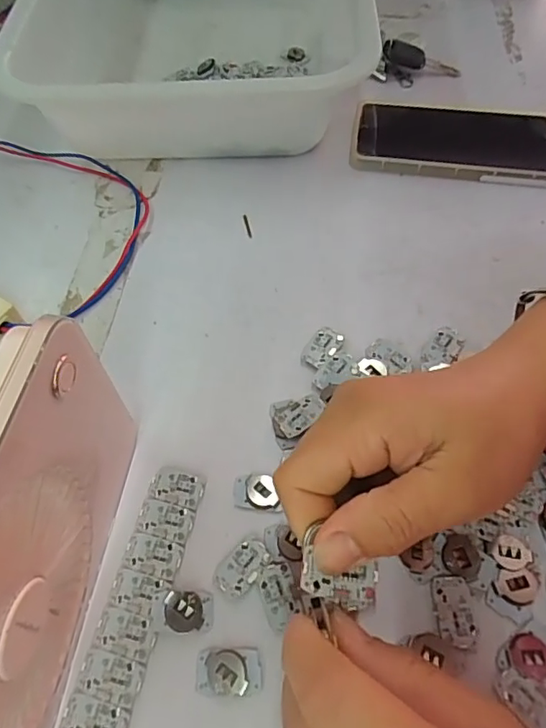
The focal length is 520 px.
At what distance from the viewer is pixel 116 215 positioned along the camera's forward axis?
413mm

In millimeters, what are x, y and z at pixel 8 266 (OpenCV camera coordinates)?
(-205, -76, 386)

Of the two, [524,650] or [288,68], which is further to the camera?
[288,68]

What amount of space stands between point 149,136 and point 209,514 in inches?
11.52

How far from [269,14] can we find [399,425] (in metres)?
0.55

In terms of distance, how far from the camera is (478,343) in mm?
344

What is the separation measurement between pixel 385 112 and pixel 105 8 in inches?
13.51

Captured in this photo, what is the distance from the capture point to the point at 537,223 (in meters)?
0.40

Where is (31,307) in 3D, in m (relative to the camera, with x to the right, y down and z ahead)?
(-0.178, -0.042, 0.372)

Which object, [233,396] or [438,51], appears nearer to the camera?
[233,396]

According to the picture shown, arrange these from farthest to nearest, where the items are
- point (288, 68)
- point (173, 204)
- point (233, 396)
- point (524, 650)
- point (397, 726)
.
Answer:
point (288, 68) > point (173, 204) > point (233, 396) > point (524, 650) > point (397, 726)

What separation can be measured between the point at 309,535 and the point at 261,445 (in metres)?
0.11

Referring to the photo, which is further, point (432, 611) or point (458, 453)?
point (432, 611)

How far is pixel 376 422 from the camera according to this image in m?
0.21

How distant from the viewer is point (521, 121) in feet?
1.45

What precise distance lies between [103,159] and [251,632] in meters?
0.39

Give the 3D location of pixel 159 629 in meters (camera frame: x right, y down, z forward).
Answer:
(-0.056, 0.128, 0.264)

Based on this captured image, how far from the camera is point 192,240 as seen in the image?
40.0cm

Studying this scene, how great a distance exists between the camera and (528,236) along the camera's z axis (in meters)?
0.40

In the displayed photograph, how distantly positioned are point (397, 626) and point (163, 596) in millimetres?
115

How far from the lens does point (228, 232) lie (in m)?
0.40

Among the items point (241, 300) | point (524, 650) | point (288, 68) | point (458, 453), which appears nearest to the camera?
point (458, 453)

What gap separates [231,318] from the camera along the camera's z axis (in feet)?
1.19
